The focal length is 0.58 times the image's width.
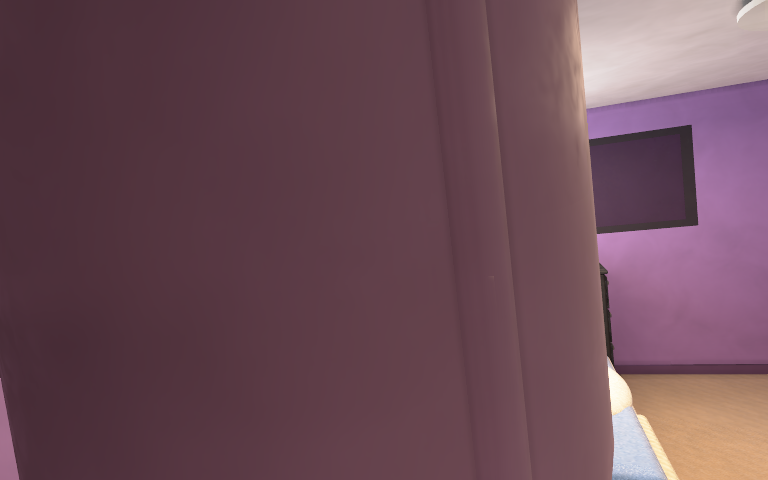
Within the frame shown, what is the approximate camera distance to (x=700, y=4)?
2.01 metres

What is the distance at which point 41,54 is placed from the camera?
281mm

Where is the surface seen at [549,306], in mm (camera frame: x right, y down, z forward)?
(128, 51, 351)

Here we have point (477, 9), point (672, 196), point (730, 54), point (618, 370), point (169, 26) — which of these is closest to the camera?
point (169, 26)

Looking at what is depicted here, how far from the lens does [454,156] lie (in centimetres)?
29.7

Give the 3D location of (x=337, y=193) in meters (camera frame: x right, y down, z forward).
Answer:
(-0.028, -0.028, 0.277)

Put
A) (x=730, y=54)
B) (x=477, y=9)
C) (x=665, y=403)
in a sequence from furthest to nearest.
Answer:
(x=665, y=403) > (x=730, y=54) > (x=477, y=9)

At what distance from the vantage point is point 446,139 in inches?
11.66

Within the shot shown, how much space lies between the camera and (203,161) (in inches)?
10.60

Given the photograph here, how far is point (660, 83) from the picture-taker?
12.059 feet

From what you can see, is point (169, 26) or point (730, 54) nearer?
point (169, 26)

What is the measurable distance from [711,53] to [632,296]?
8.029 feet

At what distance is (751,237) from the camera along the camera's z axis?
4.21 metres

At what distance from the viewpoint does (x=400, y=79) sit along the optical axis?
0.28 metres

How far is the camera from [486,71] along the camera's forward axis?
0.31 metres

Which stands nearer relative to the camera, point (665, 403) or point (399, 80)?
point (399, 80)

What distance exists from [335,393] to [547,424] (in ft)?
0.57

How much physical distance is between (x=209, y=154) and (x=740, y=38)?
3.40 metres

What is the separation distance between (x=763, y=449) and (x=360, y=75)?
4.21 metres

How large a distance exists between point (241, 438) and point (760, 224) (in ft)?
17.31

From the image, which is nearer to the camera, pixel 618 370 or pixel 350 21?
pixel 350 21

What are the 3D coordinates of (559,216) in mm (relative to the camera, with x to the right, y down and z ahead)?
(140, -19, 363)

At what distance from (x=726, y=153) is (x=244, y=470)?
5175mm
